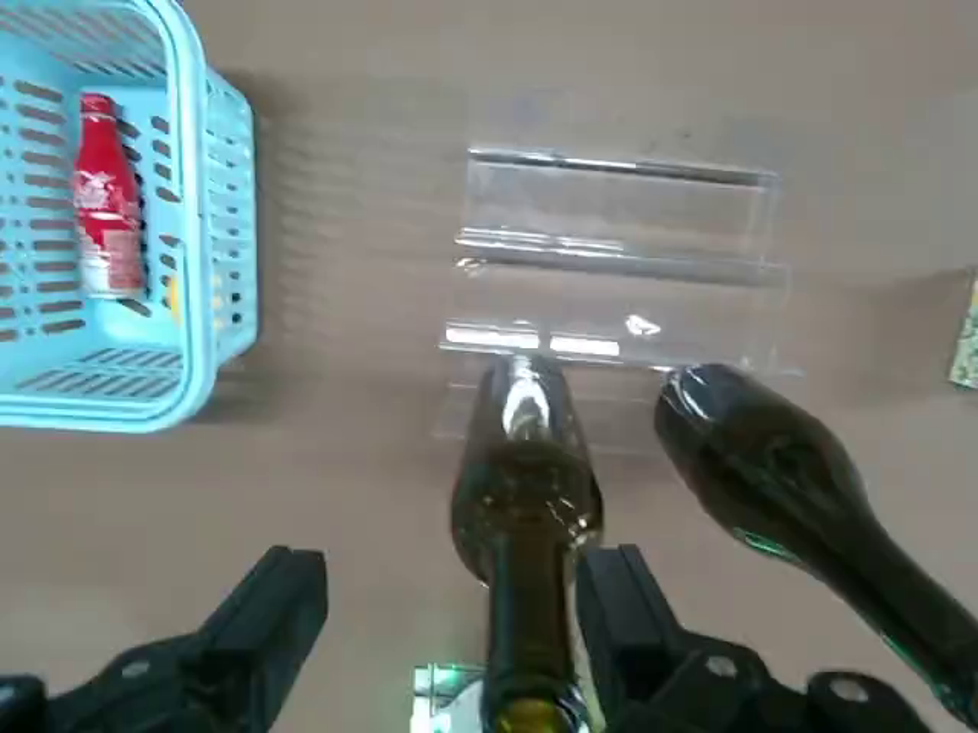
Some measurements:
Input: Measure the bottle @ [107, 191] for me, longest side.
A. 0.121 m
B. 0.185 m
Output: B
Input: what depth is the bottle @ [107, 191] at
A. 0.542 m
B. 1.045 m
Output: A
